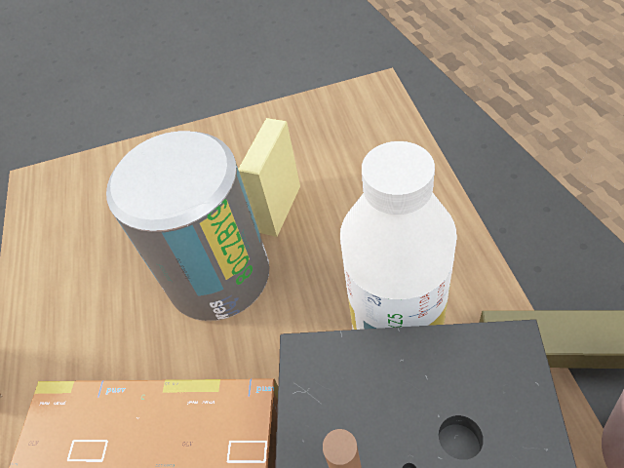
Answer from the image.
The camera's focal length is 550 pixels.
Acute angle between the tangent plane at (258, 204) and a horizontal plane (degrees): 90
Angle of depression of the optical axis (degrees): 53
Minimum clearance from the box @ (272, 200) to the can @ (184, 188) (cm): 0.8
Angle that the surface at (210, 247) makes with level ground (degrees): 90
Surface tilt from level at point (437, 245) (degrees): 64
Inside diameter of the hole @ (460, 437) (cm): 1.9
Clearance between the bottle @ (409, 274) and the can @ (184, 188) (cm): 6.6
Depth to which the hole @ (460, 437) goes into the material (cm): 1.3
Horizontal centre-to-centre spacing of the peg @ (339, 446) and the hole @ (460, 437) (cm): 5.1
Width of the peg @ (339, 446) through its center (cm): 1.2
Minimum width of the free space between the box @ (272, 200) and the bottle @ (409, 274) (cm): 8.7
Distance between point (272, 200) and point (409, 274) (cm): 15.9
